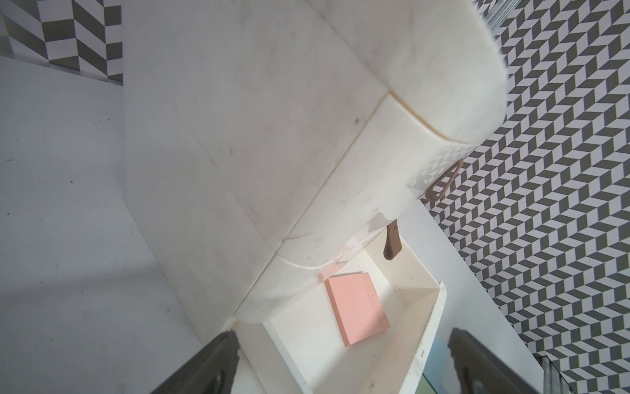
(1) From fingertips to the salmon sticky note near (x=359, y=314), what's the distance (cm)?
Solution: approx 20.8 cm
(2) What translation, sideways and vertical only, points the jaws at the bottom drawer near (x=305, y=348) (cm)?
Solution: You'd go 2.9 cm left and 14.2 cm down.
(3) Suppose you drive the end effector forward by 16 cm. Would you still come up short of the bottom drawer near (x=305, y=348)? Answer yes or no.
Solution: No
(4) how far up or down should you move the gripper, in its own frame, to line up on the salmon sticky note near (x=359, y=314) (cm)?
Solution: It's 15.4 cm down in the gripper's frame.
